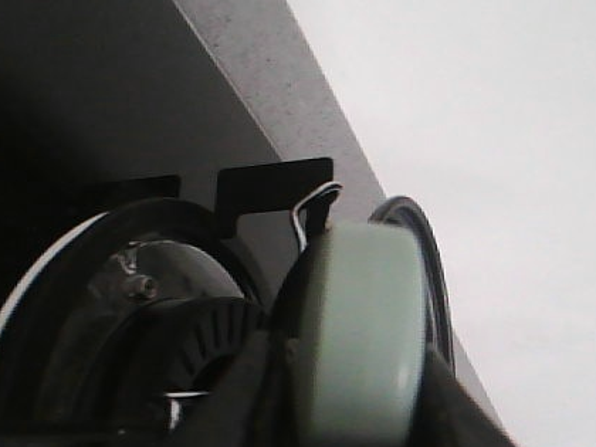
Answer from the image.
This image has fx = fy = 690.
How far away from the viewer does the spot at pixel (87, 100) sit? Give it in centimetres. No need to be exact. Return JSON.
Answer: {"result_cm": 25}
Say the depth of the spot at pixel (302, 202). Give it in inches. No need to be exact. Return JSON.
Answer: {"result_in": 9}
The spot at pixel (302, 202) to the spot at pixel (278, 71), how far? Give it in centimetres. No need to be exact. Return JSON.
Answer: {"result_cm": 18}
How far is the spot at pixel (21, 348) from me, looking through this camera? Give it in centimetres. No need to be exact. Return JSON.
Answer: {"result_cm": 18}
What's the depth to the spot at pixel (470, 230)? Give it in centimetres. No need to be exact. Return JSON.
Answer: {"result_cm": 60}
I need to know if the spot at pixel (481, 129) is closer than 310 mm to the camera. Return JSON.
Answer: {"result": false}
